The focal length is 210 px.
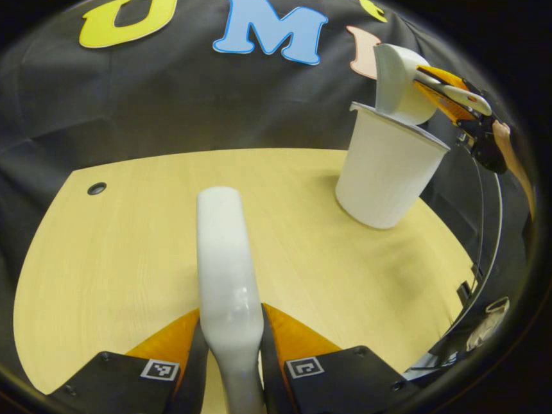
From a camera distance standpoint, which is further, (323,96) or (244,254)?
(323,96)

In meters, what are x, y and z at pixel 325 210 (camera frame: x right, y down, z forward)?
(0.119, 0.010, 0.484)

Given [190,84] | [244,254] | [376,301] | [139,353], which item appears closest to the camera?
[139,353]

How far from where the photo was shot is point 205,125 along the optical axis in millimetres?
578

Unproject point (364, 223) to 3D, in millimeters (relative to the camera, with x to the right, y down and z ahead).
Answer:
(218, 41, 469)

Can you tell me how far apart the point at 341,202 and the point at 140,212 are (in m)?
0.473

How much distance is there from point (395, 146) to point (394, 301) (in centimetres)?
32.7

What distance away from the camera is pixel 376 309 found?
292mm

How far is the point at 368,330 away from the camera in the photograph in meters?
0.258

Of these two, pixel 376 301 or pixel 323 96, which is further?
pixel 323 96

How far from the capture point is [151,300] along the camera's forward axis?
22.3 centimetres

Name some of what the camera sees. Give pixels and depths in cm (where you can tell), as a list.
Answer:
- wooden desktop (108,251): 26.2 cm
- dustpan (398,84)
- white broom handle (224,258): 12.3 cm
- bin (384,167): 37.5 cm

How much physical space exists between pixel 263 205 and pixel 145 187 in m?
0.294

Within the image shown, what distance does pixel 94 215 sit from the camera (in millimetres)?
315

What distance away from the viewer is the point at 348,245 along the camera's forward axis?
0.408 m

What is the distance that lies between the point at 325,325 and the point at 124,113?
30.24 inches

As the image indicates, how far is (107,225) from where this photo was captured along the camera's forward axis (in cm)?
30.6

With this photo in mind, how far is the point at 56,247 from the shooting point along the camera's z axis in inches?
8.70
